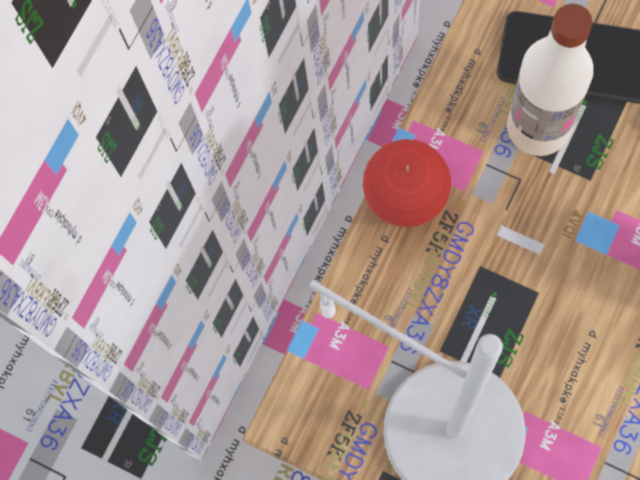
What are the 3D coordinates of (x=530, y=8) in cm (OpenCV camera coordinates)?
(20.6, -22.6, 125.3)

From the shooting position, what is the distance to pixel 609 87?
3.996 ft

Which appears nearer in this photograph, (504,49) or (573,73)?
(573,73)

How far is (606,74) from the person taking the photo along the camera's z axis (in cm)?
122.2

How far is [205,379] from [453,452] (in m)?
0.648

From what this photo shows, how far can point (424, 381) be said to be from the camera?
1146mm

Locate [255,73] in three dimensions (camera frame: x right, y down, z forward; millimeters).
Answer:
(-65, -168, 1292)

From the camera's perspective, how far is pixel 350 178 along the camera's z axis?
2.063 meters

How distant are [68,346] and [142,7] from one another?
0.329m

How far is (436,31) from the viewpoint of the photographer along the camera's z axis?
2.125 metres

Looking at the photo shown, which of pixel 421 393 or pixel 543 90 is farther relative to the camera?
pixel 421 393

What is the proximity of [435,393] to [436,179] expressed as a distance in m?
0.191

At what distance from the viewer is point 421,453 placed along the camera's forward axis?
1.129 meters

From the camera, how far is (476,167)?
1.212 meters

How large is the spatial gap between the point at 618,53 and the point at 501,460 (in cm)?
40.6

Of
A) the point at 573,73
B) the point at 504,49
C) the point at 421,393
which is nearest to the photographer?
the point at 573,73

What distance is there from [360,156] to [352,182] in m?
0.046

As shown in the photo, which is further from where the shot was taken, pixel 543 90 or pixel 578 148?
pixel 578 148

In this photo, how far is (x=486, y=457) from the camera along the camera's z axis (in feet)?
3.691

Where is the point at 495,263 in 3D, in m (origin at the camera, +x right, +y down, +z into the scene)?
(0.162, 0.022, 1.186)

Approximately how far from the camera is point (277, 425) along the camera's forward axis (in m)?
1.155

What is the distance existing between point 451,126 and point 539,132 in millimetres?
101

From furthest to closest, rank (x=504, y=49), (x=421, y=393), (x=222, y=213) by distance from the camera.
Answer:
(x=222, y=213) > (x=504, y=49) > (x=421, y=393)
